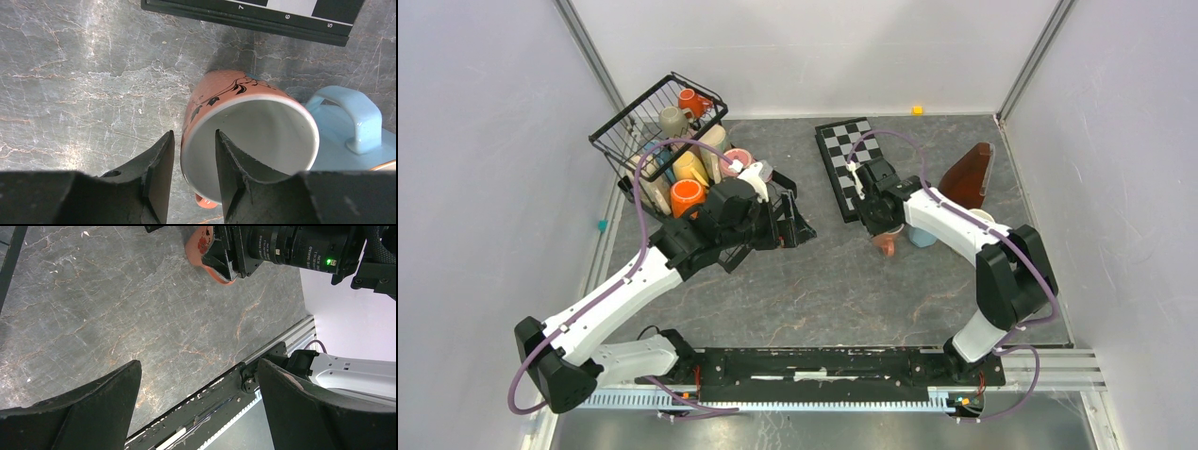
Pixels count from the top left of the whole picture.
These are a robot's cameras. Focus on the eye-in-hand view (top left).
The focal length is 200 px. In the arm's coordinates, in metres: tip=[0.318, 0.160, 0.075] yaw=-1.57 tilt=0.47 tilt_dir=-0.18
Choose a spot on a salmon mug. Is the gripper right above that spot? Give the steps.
Salmon mug: pixel (219, 88)
Where the gripper would land: (194, 135)
Offset right in the picture ≈ 0.013 m
Offset up in the picture ≈ 0.040 m
Picture right, in the arm's axes = (cos(yaw), sin(yaw)) = (cos(-1.57), sin(-1.57)) = (0.001, -1.000)
Picture up, in the arm's axes = (-sin(yaw), cos(yaw)) = (1.000, 0.001)
Move = offset right · picture right + offset up · picture up = 0.013 · (0.001, -1.000) + 0.040 · (1.000, 0.001) = (0.040, -0.013) m
Goal = tip + move = (0.318, 0.160) + (0.040, -0.013) = (0.358, 0.147) m
Length of the move = √(0.040² + (-0.013)²) = 0.042 m
Lined up (within 0.02 m)? 0.042 ≥ 0.02, so no
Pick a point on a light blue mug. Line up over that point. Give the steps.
Light blue mug: pixel (345, 139)
Where the gripper would land: (194, 135)
Offset right in the picture ≈ 0.105 m
Offset up in the picture ≈ 0.001 m
Picture right, in the arm's axes = (cos(yaw), sin(yaw)) = (cos(-1.57), sin(-1.57)) = (0.001, -1.000)
Picture up, in the arm's axes = (-sin(yaw), cos(yaw)) = (1.000, 0.001)
Move = offset right · picture right + offset up · picture up = 0.105 · (0.001, -1.000) + 0.001 · (1.000, 0.001) = (0.001, -0.105) m
Goal = tip + move = (0.318, 0.160) + (0.001, -0.105) = (0.319, 0.055) m
Length of the move = √(0.001² + (-0.105)²) = 0.105 m
Lined up to begin with (within 0.02 m)? 0.105 ≥ 0.02, so no
